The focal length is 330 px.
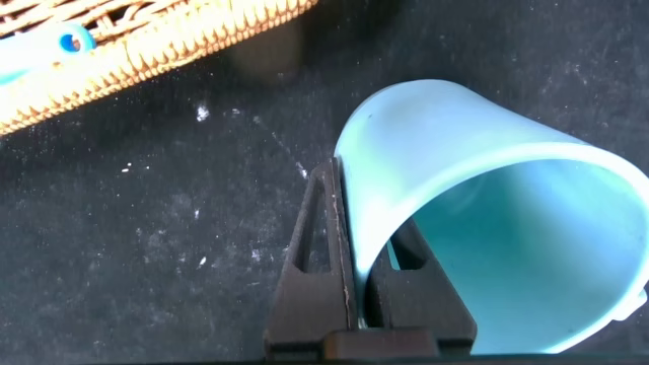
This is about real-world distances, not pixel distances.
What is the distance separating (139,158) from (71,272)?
0.248ft

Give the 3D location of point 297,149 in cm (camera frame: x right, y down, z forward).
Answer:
(-1.0, -1.6, 16.4)

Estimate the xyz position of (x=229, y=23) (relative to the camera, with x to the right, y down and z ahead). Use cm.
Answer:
(-2.2, -4.0, 8.2)

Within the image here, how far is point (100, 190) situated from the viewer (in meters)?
0.16

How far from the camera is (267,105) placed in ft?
0.50

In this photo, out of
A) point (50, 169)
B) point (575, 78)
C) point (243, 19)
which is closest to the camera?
point (243, 19)

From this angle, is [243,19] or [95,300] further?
[95,300]

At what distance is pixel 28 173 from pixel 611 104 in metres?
0.30

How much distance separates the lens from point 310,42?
146 mm

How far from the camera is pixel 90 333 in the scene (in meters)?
0.18

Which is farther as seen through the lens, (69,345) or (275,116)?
(69,345)

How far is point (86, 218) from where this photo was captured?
6.35 inches

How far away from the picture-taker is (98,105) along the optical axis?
0.471 ft

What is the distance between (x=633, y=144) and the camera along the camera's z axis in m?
0.19

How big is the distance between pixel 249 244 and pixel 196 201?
0.122 ft

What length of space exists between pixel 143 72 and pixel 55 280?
0.15 m

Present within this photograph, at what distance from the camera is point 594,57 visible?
0.552ft

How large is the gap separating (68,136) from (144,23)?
0.06m

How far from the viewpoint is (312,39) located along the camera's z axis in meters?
0.15

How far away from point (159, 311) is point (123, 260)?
1.51 inches

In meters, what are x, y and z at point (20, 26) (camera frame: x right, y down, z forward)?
(-0.112, -0.058, 0.122)

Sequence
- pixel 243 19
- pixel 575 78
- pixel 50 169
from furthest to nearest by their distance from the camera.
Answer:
1. pixel 575 78
2. pixel 50 169
3. pixel 243 19

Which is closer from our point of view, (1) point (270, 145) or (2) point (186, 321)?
(1) point (270, 145)
